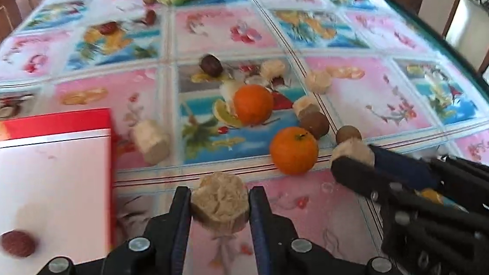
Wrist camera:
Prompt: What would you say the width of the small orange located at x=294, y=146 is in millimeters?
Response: 35

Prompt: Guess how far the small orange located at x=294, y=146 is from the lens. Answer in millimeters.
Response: 178

